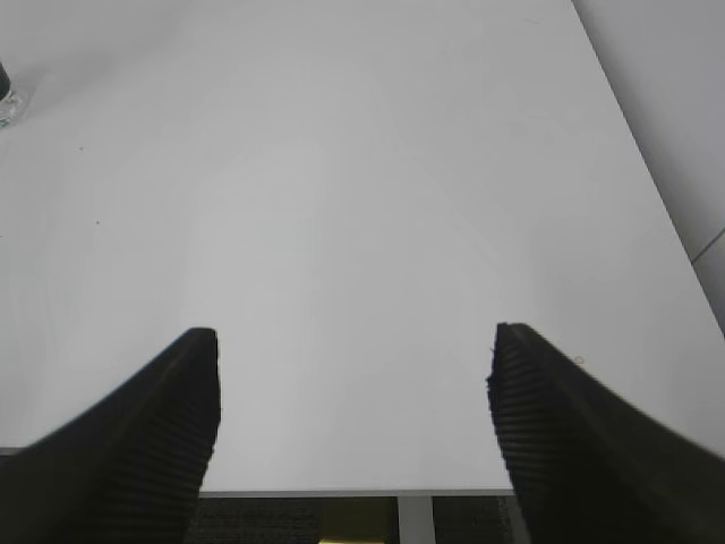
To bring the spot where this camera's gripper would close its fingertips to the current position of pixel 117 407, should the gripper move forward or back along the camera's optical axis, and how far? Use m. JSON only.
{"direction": "back", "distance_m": 0.036}

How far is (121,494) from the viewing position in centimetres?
7.3

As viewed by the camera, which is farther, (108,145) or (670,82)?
(670,82)

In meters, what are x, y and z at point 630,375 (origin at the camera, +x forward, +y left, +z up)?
(0.390, -0.185, -0.087)

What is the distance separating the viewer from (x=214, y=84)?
0.51 metres

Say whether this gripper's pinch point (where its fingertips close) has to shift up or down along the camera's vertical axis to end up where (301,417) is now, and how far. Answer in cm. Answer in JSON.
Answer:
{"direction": "down", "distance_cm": 7.8}

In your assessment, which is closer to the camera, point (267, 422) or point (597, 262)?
point (267, 422)

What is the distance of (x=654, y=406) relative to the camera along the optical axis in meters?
0.38

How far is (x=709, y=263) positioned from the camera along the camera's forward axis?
0.47 meters

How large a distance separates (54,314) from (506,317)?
309mm

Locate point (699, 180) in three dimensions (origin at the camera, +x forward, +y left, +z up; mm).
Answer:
(488, -291, 61)

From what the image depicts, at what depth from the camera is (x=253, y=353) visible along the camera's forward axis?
0.37 m

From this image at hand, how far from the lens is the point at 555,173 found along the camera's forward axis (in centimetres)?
49.6

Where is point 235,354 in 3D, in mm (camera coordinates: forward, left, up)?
(365, 85, -67)

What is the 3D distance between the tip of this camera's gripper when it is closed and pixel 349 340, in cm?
26.2

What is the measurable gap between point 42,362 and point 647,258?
0.45 metres

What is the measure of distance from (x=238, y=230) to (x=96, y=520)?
0.36m

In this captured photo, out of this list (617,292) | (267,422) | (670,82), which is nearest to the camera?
(267,422)

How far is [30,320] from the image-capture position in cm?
36.3

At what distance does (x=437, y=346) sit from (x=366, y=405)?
6.6cm

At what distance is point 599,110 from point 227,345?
425 mm

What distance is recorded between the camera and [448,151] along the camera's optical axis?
1.632 feet

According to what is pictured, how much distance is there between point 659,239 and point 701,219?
0.176 feet

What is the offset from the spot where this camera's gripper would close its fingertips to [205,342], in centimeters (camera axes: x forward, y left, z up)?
(-1.4, 3.0, 0.8)

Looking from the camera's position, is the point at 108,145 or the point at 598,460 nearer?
the point at 598,460

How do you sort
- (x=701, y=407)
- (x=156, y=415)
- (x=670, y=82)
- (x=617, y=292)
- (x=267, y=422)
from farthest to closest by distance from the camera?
(x=670, y=82), (x=617, y=292), (x=701, y=407), (x=267, y=422), (x=156, y=415)

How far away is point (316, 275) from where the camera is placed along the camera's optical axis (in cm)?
40.7
